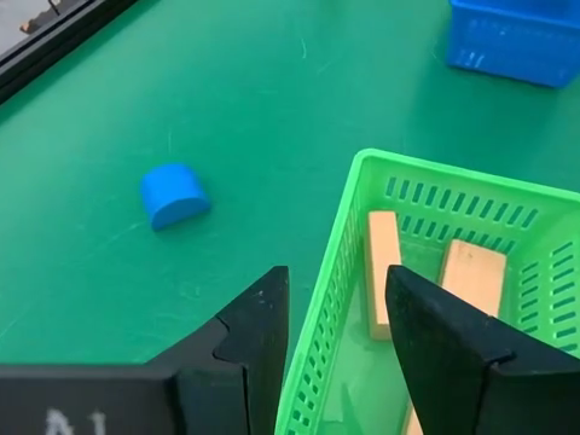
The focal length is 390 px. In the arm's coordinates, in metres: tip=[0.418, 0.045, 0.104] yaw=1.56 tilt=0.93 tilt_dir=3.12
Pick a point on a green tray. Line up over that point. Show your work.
Green tray: pixel (570, 261)
Spot straight below the gripper: (323, 356)
Gap right in the image ≈ 0.114 m
Gap up in the image ≈ 0.037 m
Image right, in the arm's axes = (cos(yaw), sin(yaw)) = (cos(1.56), sin(1.56)) = (0.011, 1.000)
Image up, in the arm's axes = (-sin(yaw), cos(yaw)) = (-1.000, 0.011)
Move = gap right · image right + gap up · image up = 0.114 · (0.011, 1.000) + 0.037 · (-1.000, 0.011) = (-0.036, 0.114) m
Target = tip + move = (0.418, 0.045) + (-0.036, 0.114) = (0.382, 0.159) m
Length of the move = √((-0.036)² + 0.114²) = 0.120 m
Lined up already (within 0.02 m)? 0.120 ≥ 0.02, so no
